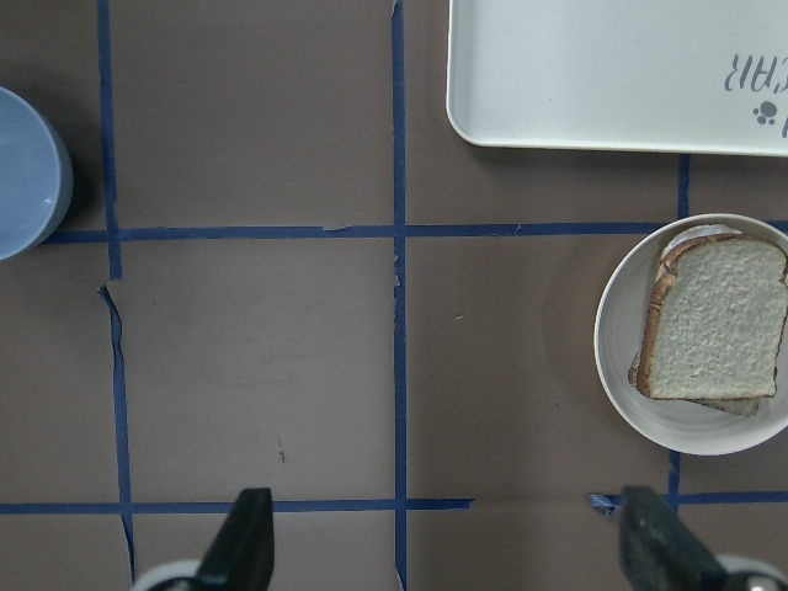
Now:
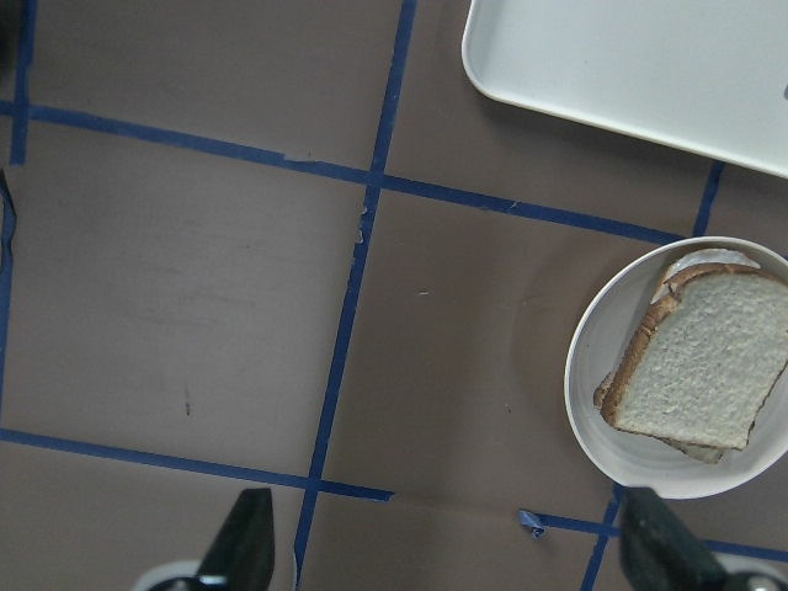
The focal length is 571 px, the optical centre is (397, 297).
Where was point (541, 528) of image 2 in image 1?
[612, 506]
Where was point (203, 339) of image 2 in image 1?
[284, 392]
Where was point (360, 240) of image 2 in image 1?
[397, 283]
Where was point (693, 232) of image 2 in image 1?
[678, 217]
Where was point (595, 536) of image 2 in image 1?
hidden
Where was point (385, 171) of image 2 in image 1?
[407, 223]
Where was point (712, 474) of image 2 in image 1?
[756, 425]
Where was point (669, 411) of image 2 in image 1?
[696, 374]
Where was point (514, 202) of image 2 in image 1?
[518, 225]
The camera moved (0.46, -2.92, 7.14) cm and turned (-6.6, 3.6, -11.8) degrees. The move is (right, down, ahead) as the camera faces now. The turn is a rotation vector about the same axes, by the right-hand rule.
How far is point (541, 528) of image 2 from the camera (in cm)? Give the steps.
In image 1: (612, 506)
Lens distortion: small
With the camera's turn undone = (612, 506) rotated by (6.6, -3.6, 11.8) degrees = (527, 465)
Shift in y = 465 − 528 = -63 px
Pixels from centre = 465 − 297 = 168 px
Depth = (focal length × move down − pixels from centre × move ahead) / shift = (571 × (-2.92) − 168 × 7.14) / (-63) = (-1667.32 − 1199.52) / (-63) = -2866.84 / (-63) = 45.5 cm
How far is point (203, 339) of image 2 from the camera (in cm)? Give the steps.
In image 1: (284, 392)
Lens distortion: small
With the camera's turn undone = (284, 392) rotated by (6.6, -3.6, 11.8) degrees = (237, 298)
Shift in y = 298 − 339 = -41 px
Pixels from centre = 298 − 297 = 1 px
Depth = (focal length × move down − pixels from centre × move ahead) / shift = (571 × (-2.92) − 1 × 7.14) / (-41) = (-1667.32 − 7.14) / (-41) = -1674.46 / (-41) = 40.8 cm
